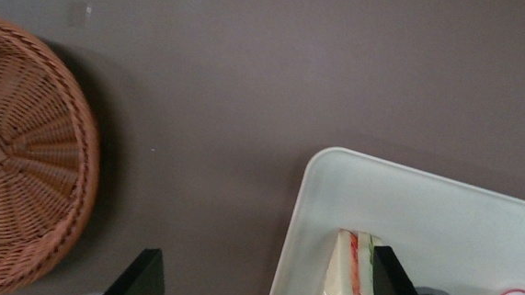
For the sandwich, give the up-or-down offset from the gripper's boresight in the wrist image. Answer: Down 0.155 metres
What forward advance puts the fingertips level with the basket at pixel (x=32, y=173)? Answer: About 0.232 metres
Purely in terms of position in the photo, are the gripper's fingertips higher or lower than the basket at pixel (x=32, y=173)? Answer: Lower
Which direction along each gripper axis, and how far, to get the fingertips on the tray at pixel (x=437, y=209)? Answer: Right 0.164 metres, down 0.073 metres and forward 0.197 metres
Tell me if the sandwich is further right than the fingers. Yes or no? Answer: Yes
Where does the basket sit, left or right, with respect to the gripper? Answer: Left
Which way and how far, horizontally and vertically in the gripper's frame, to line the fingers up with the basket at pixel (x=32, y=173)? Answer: Left 0.279 metres and down 0.044 metres
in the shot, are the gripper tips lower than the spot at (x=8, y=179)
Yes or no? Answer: Yes
